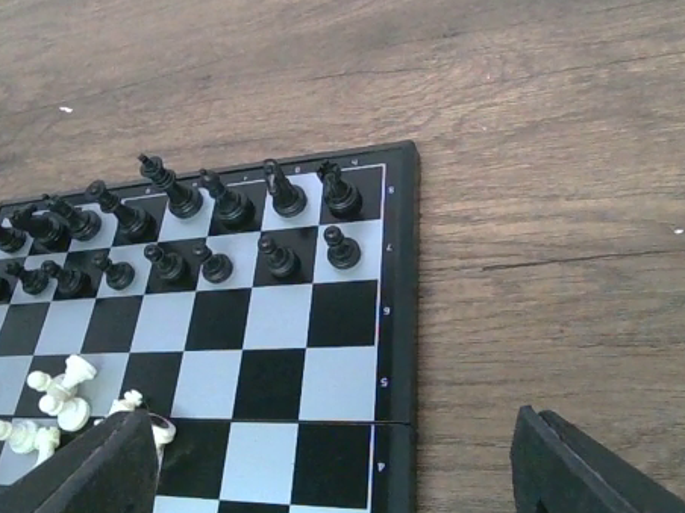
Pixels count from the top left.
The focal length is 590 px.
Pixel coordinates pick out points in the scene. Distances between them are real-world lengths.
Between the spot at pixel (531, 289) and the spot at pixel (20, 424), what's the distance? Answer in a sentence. As the crow flies, the spot at pixel (531, 289) to the spot at pixel (20, 424) is 25.3 centimeters.
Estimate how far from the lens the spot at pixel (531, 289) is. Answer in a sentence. Measured from the camera, the spot at pixel (531, 289) is 26.3 centimeters away.
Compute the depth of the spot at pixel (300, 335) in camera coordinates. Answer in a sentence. The spot at pixel (300, 335) has a depth from the camera of 26.9 centimeters.
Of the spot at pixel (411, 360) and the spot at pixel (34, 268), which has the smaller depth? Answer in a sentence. Of the spot at pixel (411, 360) and the spot at pixel (34, 268), the one in front from the camera's view is the spot at pixel (411, 360).
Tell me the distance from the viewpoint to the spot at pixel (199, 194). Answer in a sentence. The range from the camera to the spot at pixel (199, 194) is 32.2 centimeters.
